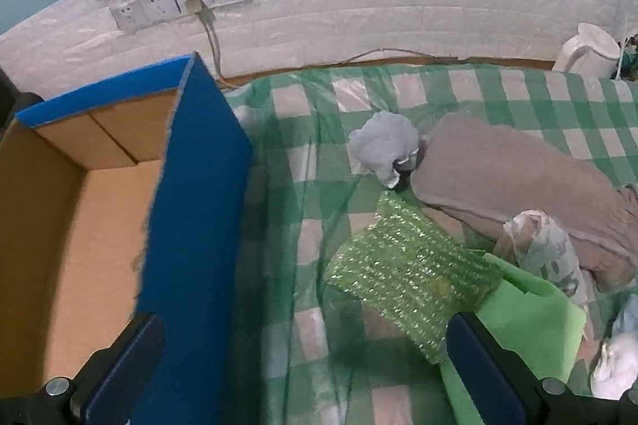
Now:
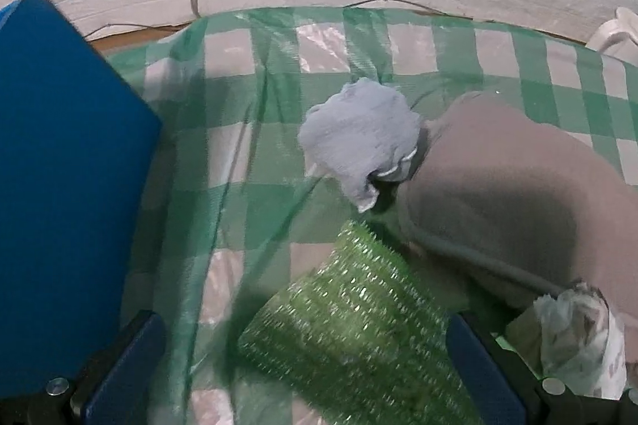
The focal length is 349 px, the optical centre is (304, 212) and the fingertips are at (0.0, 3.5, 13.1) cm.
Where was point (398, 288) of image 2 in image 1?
[420, 225]
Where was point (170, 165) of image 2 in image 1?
[264, 173]
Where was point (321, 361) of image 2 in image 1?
[379, 275]
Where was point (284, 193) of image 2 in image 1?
[341, 185]
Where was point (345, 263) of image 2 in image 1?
[385, 217]
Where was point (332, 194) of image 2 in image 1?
[371, 183]
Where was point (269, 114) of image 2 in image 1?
[324, 138]
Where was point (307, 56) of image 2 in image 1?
[342, 101]
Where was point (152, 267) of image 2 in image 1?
[259, 236]
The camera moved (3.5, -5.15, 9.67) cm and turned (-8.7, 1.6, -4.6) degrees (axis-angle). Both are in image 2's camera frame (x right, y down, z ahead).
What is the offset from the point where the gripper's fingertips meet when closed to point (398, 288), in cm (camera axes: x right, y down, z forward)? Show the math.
Match in image 1: (420, 225)
Lens distortion: small
Without the rotation = (420, 225) rotated by (8.7, -1.6, 4.6) degrees = (410, 181)
Parallax in y = 181 − 288 = -107 px
Pixels from centre = 181 − 212 = -31 px
Depth = (focal length × move down − pixels from centre × move ahead) / parallax = (349 × (-5.15) − (-31) × 9.67) / (-107) = (-1797.35 − (-299.77)) / (-107) = -1497.58 / (-107) = 14.0 cm
Right of the camera ≈ 4.0 cm
Down from the camera ≈ 3.2 cm
From the fingertips = (right, down, depth) − fingertips = (4.0, 3.2, 14.0) − (0.0, 3.5, 13.1) = (4.0, -0.3, 0.9) cm
Would closing now pinch that exact spot? maybe
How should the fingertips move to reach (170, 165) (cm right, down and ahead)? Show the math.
Match in image 1: (264, 173)
Lens distortion: too large to triangulate
Depth by eye ≈ 17.4 cm
Right of the camera ≈ -7.1 cm
Down from the camera ≈ -2.5 cm
From the fingertips = (right, down, depth) − fingertips = (-7.1, -2.5, 17.4) − (0.0, 3.5, 13.1) = (-7.1, -6.0, 4.3) cm
Would closing now pinch that exact spot? no
